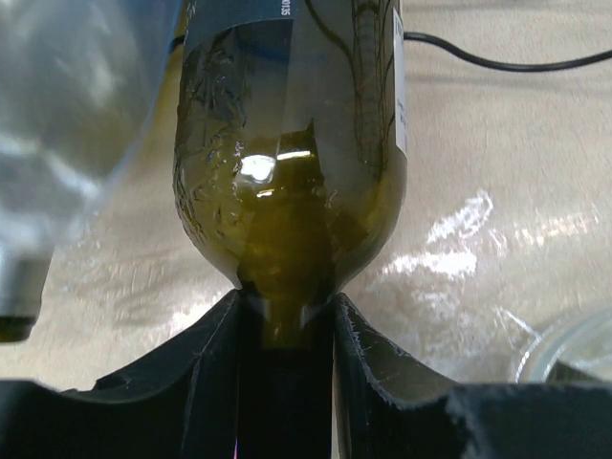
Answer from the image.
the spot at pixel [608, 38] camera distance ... 18 centimetres
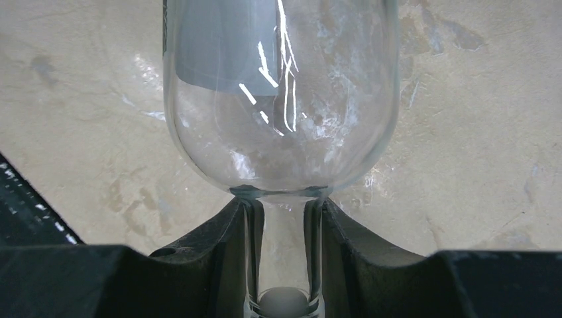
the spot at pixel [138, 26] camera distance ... 20 centimetres
